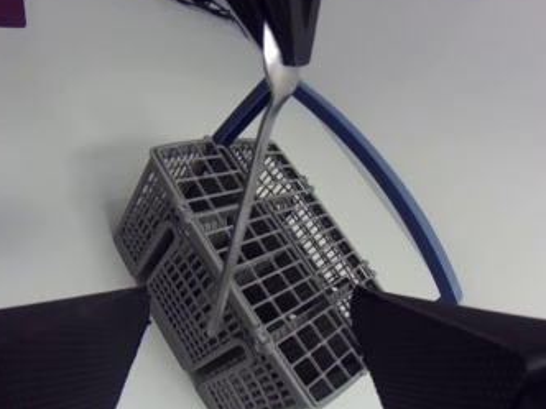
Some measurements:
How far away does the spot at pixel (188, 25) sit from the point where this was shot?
752 mm
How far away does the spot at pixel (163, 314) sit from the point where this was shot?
298 mm
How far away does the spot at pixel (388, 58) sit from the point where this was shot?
682 mm
